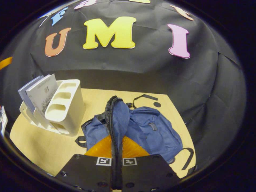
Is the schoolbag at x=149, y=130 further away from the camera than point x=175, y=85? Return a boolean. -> false
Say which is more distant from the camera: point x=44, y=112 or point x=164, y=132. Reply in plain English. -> Point x=164, y=132 is deeper.
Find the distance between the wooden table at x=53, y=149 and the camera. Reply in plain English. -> 21 cm, roughly.
